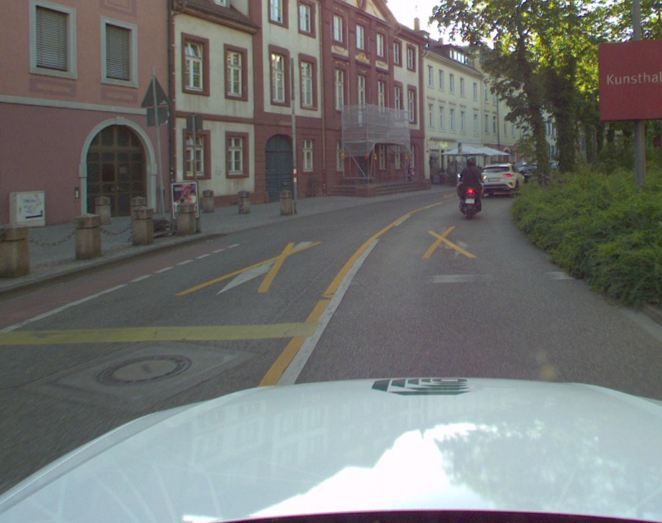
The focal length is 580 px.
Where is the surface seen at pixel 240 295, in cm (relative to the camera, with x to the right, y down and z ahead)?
(-103, 37, 742)

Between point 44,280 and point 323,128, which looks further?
point 323,128

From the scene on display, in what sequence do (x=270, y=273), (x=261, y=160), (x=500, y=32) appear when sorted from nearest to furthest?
1. (x=270, y=273)
2. (x=500, y=32)
3. (x=261, y=160)

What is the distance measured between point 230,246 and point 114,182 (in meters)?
10.0

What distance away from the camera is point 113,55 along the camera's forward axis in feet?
65.7

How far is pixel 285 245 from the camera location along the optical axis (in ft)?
39.7

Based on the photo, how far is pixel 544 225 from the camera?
950cm

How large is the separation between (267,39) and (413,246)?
19140mm

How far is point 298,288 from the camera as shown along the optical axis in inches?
297

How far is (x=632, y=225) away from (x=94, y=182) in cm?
1765

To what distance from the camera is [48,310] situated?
23.9ft

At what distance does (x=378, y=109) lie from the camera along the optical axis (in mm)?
35912

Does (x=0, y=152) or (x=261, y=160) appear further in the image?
(x=261, y=160)

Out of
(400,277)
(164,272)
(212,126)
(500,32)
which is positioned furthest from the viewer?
(212,126)

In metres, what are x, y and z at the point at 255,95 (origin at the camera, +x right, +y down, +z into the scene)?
(-3.31, -7.43, 26.22)

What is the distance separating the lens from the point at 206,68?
23.5m

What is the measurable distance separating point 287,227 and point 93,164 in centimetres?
761

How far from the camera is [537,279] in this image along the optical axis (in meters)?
7.14

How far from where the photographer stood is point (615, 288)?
608 cm

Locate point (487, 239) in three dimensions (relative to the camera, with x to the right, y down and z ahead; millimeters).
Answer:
(3141, -422, 11304)

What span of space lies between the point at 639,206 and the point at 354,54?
2838 cm

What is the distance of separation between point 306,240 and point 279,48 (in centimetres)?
1776

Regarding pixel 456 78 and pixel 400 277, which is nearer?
pixel 400 277
